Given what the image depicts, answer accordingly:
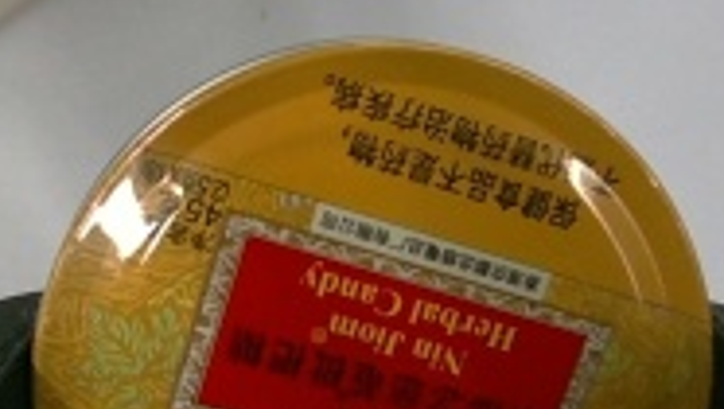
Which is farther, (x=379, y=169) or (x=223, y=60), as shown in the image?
(x=223, y=60)

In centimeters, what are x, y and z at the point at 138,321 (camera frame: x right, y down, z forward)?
(-2.2, 1.1, 7.9)

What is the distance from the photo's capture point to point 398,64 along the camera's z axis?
0.263 ft

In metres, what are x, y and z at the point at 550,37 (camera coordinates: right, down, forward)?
(0.058, -0.052, 0.278)

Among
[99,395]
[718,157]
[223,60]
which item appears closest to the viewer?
[99,395]

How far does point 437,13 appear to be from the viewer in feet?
0.884

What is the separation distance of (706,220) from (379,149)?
230mm

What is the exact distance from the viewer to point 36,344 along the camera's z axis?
80 mm

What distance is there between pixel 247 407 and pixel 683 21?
25.2 centimetres

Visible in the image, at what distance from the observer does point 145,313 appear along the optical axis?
79 millimetres

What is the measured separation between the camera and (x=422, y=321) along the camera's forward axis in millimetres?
82

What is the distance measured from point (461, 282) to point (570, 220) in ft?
0.039

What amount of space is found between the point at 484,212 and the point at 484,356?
1.4 centimetres

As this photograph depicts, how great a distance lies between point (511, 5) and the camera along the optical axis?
27.6cm

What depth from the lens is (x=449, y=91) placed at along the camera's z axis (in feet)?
0.266

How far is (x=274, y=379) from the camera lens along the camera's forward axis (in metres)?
0.081

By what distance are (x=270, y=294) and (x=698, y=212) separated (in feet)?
0.767

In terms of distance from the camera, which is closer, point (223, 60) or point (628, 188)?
point (628, 188)

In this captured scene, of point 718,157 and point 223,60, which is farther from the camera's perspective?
point 718,157

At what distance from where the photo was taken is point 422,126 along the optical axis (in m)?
0.081

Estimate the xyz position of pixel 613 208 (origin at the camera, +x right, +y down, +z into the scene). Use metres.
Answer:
(0.024, 0.001, 0.084)

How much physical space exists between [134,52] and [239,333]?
0.592ft

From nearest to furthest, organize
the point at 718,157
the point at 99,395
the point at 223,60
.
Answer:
the point at 99,395 → the point at 223,60 → the point at 718,157
